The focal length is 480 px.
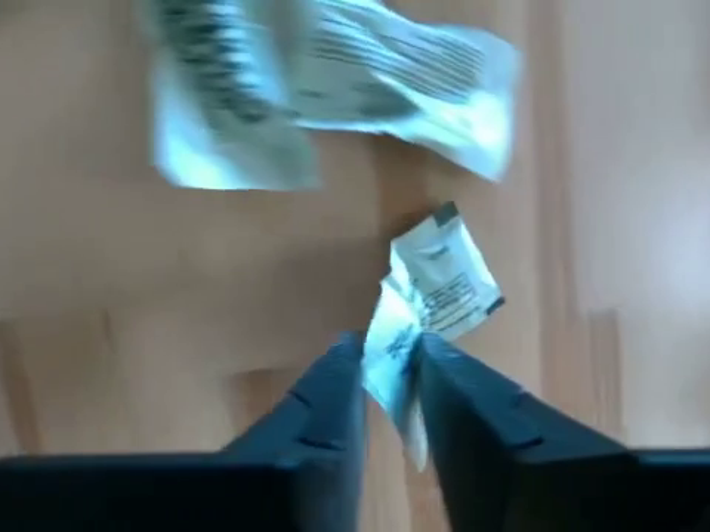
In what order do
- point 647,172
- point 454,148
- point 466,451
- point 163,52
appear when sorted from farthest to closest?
point 647,172 > point 454,148 > point 163,52 > point 466,451

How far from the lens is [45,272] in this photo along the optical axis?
10.4 cm

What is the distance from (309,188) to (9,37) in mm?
67

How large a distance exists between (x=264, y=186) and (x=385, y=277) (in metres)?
0.039

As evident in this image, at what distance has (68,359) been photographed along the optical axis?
0.108 m

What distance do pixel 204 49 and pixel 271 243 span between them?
0.044 m

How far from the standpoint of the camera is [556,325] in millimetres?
139

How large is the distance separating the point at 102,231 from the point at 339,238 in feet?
0.176

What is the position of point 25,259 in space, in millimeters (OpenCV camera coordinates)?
(-71, -1, 102)

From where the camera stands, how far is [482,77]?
11.6 cm

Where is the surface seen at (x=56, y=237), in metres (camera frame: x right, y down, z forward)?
(-0.065, -0.006, 0.103)

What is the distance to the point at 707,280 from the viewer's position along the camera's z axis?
15.0 cm

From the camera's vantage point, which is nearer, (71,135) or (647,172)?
(71,135)

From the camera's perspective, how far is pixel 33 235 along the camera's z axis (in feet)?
0.334

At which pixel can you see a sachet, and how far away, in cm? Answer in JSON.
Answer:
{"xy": [440, 281], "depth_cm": 12.1}

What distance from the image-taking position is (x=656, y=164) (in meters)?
0.138

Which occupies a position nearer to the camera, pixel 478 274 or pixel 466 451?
pixel 466 451

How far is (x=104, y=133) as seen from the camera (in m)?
0.102
